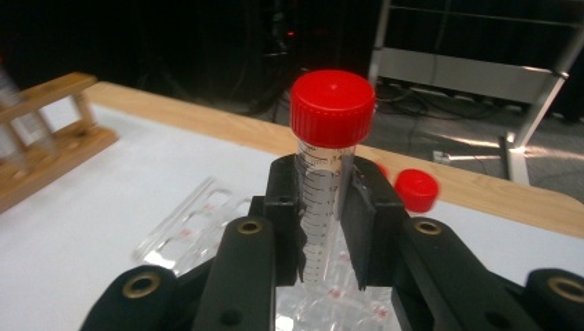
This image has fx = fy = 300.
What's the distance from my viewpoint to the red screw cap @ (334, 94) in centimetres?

~6cm.

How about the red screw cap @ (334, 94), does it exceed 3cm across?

No.

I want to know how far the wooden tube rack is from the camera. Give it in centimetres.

~37cm.

